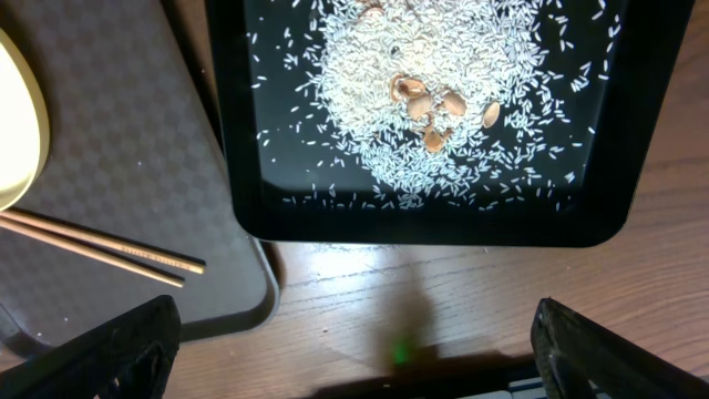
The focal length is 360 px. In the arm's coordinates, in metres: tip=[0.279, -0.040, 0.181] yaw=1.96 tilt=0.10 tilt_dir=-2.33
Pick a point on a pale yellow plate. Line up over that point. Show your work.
Pale yellow plate: pixel (23, 106)
Going straight down, the gripper lands at: (362, 159)
Offset right in the picture ≈ -0.261 m
Offset up in the picture ≈ 0.038 m
Picture right, in the arm's axes = (cos(yaw), sin(yaw)) = (cos(1.96), sin(1.96)) = (-0.379, 0.925)
Picture up, in the arm's axes = (-sin(yaw), cos(yaw)) = (-0.925, -0.379)
Move = offset right · picture right + offset up · picture up = -0.261 · (-0.379, 0.925) + 0.038 · (-0.925, -0.379) = (0.064, -0.256) m
Goal = tip + move = (0.279, -0.040) + (0.064, -0.256) = (0.343, -0.296) m
Distance to move = √(0.064² + (-0.256)²) = 0.264 m
Already lined up (within 0.02 m)? 0.264 ≥ 0.02, so no
